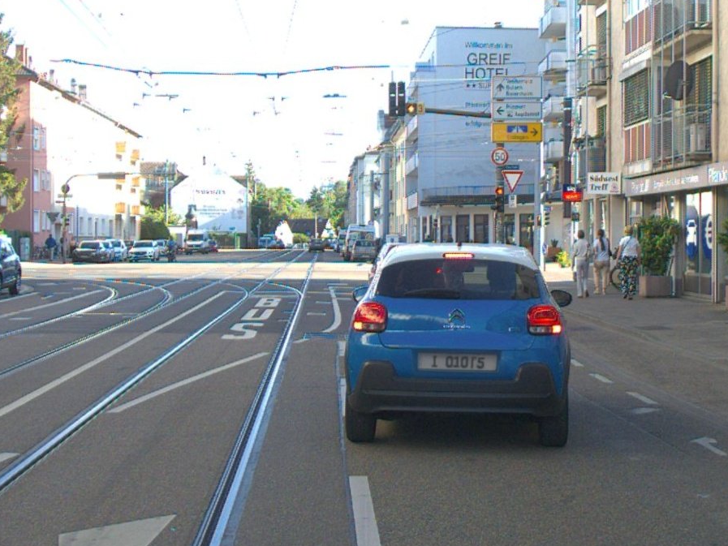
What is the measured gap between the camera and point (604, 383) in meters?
14.3

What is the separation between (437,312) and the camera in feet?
30.6

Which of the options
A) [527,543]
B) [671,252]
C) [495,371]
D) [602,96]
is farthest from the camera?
[602,96]

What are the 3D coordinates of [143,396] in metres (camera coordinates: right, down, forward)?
(-2.11, 1.12, 12.66)

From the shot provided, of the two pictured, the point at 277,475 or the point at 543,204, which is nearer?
the point at 277,475

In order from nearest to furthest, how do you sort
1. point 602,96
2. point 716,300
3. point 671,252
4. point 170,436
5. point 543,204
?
point 170,436 < point 716,300 < point 671,252 < point 602,96 < point 543,204

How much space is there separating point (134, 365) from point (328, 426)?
5.63m

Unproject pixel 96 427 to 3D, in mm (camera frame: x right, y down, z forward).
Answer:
(-2134, 1183, 10600)

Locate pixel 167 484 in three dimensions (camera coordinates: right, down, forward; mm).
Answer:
(-1204, 1240, 8125)

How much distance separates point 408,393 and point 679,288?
77.6 ft

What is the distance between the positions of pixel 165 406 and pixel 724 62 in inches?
772

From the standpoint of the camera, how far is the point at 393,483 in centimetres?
824

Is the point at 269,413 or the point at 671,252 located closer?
the point at 269,413

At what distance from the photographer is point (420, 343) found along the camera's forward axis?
9268 mm

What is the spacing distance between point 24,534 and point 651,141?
26682 mm

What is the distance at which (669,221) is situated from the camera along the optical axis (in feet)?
103

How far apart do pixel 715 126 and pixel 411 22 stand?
27852 millimetres

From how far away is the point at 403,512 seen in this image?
24.2 feet

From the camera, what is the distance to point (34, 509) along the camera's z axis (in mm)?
7395

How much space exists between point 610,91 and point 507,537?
3355cm

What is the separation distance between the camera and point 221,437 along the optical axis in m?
9.91

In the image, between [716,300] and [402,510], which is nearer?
[402,510]

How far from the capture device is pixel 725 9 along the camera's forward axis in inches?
1102
